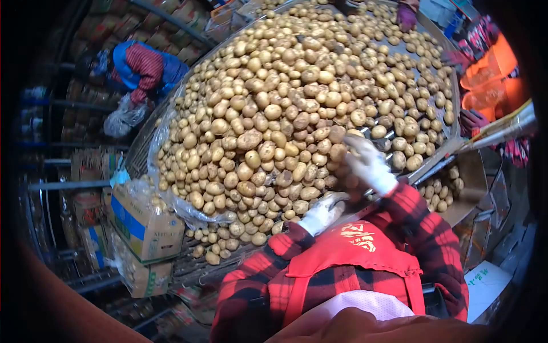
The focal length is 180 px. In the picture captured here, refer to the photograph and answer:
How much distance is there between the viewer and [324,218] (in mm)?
409

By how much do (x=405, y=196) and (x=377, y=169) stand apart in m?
0.087

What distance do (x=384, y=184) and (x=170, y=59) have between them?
124.9 cm

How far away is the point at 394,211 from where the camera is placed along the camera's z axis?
32.0 cm

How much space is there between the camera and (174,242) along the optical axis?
69.2cm

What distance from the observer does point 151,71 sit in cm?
63.4

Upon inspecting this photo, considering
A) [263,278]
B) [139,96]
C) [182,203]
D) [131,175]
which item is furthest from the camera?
[131,175]

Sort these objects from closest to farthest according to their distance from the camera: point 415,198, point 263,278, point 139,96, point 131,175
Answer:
point 415,198, point 263,278, point 139,96, point 131,175

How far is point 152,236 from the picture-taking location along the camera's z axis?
57.0 centimetres

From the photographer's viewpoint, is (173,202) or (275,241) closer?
(275,241)

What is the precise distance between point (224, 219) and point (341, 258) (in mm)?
444

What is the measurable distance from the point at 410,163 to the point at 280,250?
1.531 ft

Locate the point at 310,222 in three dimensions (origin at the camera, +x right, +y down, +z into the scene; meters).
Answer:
(0.088, 0.112, 0.415)

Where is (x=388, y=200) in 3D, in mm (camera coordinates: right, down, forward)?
(253, 54, 330)

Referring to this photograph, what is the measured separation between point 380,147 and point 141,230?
0.946 metres

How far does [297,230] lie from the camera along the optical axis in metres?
0.398

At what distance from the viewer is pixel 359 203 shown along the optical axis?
0.519 metres

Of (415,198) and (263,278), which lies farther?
(263,278)

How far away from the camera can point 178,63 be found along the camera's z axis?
84.3 centimetres

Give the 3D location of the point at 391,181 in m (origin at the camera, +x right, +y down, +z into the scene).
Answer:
(0.266, 0.011, 0.336)

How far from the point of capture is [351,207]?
0.524 meters

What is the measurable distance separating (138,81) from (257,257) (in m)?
1.096

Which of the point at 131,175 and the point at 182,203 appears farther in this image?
the point at 131,175
